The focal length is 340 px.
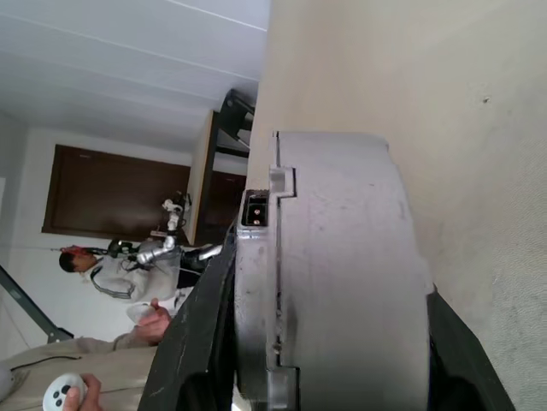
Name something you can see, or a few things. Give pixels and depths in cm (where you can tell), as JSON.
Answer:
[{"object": "lid", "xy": [256, 300], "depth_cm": 6.7}, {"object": "person", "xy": [119, 275]}]

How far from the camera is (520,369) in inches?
5.05

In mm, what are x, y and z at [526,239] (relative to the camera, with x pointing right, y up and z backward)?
(103, -14, -133)

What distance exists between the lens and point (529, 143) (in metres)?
0.137

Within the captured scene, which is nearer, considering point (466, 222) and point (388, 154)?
point (388, 154)

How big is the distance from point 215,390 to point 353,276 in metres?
0.033

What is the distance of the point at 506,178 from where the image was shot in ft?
0.473

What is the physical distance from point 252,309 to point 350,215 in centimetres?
2.7

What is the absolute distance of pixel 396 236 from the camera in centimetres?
6.5

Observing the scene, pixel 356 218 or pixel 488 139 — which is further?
pixel 488 139

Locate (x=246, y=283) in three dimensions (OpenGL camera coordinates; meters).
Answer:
(-0.005, -0.016, -0.069)

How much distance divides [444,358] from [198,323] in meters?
0.046

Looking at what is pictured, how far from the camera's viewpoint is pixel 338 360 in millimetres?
58

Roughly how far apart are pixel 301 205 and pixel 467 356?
0.137 feet

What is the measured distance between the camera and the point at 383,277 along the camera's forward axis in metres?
0.062

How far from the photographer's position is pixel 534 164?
0.440ft

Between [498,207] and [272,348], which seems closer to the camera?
[272,348]

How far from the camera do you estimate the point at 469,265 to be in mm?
154
